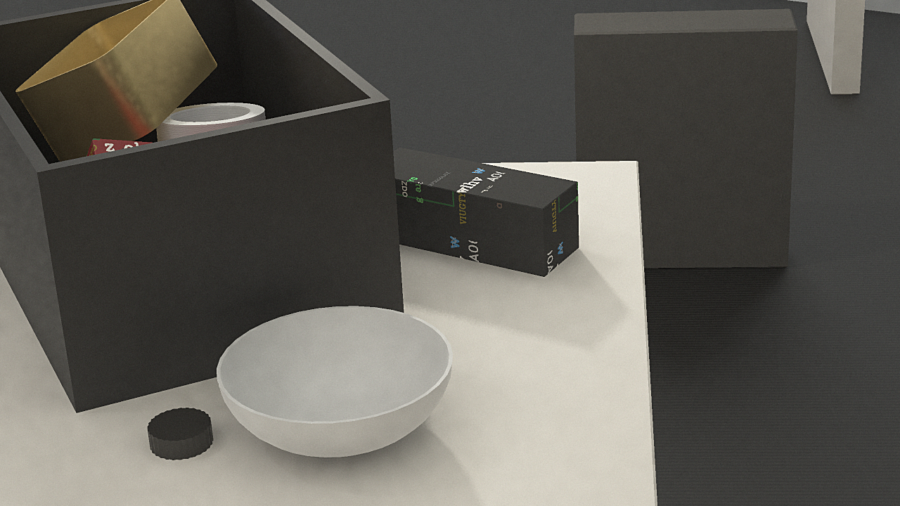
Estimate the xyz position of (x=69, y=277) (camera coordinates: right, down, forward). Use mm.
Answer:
(-308, 20, 1428)

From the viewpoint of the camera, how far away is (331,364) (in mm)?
1493

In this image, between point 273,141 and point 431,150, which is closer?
point 273,141

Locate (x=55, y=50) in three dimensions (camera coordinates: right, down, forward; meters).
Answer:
(-0.392, -0.201, 1.753)

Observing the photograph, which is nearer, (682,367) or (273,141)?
(273,141)

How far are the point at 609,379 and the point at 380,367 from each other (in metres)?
0.193

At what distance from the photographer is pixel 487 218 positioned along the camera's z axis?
167.0cm

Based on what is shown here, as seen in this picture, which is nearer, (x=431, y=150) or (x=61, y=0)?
(x=431, y=150)

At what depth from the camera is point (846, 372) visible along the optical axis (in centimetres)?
307.0

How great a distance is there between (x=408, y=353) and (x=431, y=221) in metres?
0.259

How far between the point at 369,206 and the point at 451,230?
0.193 metres

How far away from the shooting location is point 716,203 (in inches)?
133.41

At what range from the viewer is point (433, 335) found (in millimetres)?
1453

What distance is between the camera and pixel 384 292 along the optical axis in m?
1.560

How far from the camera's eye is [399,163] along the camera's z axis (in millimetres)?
1744

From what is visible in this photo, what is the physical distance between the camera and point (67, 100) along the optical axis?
5.302ft

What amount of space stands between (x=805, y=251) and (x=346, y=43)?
5.539 feet
